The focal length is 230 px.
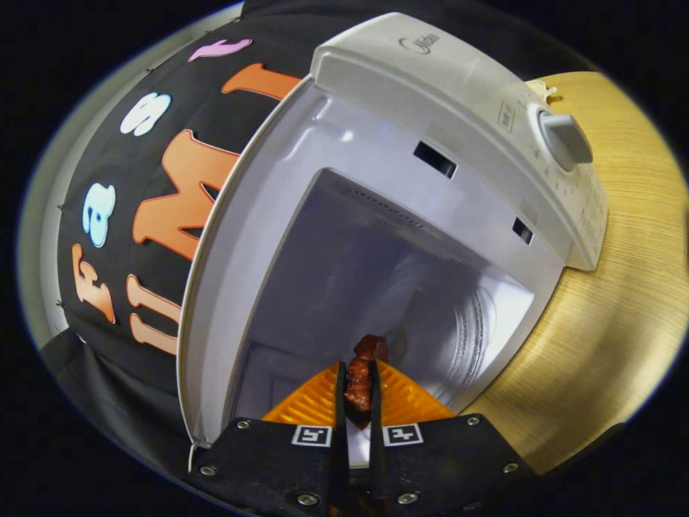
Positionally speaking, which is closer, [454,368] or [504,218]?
[504,218]

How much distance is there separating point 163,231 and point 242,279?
1.899 ft

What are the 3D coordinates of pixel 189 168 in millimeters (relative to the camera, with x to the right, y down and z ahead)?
(-383, -257, 444)

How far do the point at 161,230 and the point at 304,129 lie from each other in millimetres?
604

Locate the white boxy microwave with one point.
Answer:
[463,108]

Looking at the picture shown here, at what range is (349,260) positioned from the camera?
12.21 inches

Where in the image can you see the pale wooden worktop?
[621, 301]

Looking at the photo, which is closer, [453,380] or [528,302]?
[528,302]

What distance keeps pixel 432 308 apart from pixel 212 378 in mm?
210

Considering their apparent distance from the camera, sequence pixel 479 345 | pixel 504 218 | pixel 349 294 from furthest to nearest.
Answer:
pixel 349 294
pixel 479 345
pixel 504 218

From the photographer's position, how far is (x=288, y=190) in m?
0.086

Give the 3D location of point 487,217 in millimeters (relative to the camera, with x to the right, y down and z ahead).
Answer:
(72, -25, 102)

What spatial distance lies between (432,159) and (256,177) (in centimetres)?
7.4

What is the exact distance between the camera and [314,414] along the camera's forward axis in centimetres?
7.7

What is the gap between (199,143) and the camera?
1.417 feet

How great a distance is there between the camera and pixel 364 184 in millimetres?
90

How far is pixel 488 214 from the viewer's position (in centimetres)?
10.2

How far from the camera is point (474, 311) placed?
7.02 inches

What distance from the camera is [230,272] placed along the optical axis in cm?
8.9
